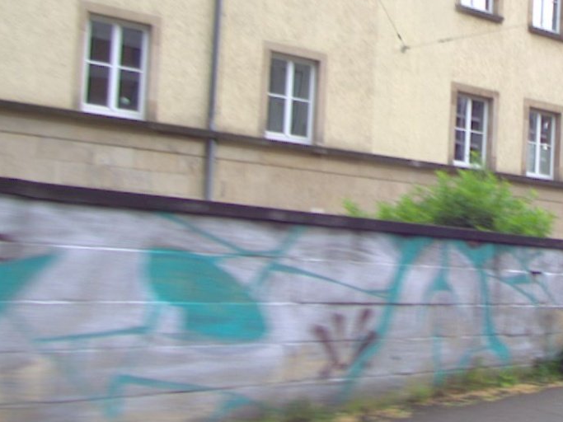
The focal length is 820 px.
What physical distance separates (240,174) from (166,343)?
11824mm

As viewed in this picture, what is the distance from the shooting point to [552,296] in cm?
777

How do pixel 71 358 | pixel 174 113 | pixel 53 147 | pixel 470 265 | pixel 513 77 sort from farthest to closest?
pixel 513 77, pixel 174 113, pixel 53 147, pixel 470 265, pixel 71 358

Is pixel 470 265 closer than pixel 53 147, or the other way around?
pixel 470 265

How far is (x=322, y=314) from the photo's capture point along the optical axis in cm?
603

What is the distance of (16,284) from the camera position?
477cm

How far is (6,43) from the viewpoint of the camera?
15.2 metres

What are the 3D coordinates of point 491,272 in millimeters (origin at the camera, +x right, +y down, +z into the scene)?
(1893, 534, 7171)

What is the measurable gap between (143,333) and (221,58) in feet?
40.5

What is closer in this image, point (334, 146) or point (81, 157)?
point (81, 157)

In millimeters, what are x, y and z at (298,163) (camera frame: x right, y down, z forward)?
(421, -973, 17599)

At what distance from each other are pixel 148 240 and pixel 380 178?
538 inches

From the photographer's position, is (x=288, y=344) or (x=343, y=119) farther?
(x=343, y=119)

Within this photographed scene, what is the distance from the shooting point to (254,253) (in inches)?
224

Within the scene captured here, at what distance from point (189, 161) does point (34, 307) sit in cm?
1186

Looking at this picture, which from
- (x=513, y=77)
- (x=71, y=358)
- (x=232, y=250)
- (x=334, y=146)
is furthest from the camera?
(x=513, y=77)

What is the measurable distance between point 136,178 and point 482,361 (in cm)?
1023

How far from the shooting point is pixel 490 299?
718 centimetres

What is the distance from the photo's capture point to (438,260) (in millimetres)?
6765

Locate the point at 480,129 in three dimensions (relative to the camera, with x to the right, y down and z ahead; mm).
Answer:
(5013, -1982, 20226)

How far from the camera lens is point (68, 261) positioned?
493 centimetres

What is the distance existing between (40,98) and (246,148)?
392cm

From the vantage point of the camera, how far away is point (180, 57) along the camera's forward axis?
16.6 m
